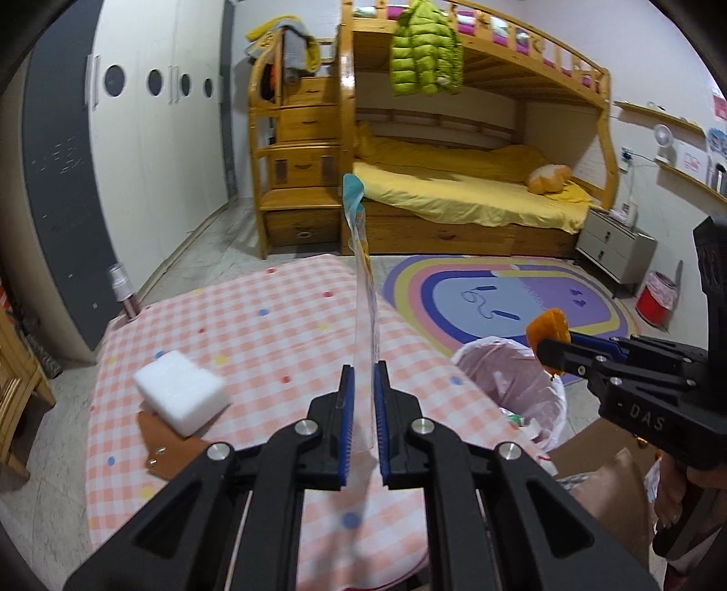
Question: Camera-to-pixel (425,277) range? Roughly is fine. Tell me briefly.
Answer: Roughly 4ft.

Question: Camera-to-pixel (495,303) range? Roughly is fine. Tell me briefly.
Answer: Roughly 4ft.

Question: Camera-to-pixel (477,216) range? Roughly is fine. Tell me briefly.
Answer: Roughly 4ft.

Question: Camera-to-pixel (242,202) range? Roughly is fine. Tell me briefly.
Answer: Roughly 8ft.

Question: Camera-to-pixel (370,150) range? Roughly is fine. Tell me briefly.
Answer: Roughly 6ft.

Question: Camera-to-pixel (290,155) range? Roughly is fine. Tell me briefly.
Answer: Roughly 5ft.

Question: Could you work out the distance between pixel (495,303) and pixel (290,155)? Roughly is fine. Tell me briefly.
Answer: Straight line: 4ft.

